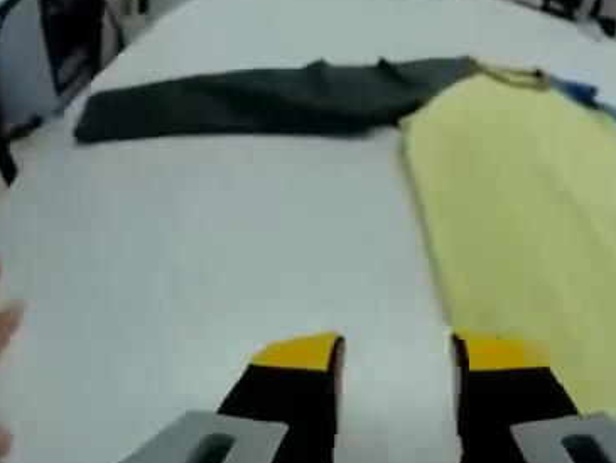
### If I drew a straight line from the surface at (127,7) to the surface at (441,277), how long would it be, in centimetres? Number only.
268.7

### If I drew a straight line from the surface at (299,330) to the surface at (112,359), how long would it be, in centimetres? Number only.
9.8

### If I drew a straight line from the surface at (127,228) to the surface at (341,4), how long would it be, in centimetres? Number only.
55.6

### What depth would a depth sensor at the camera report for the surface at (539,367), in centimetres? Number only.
7.3

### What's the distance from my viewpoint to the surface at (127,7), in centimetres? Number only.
192.5

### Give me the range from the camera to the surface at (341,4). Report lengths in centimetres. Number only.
55.2

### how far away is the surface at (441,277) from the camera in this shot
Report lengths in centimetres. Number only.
18.8

